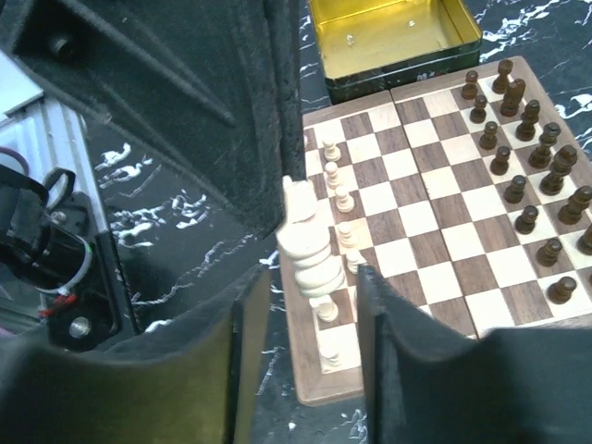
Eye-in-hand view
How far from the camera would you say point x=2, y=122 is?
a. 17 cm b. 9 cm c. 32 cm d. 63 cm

d.

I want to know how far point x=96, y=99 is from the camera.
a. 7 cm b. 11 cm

b.

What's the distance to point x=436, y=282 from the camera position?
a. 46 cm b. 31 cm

b.

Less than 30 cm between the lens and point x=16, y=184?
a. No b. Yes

a.

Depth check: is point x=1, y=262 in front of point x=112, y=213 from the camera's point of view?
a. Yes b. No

a.

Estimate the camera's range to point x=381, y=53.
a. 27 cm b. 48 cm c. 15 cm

b.

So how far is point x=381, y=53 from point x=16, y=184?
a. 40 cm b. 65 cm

a.

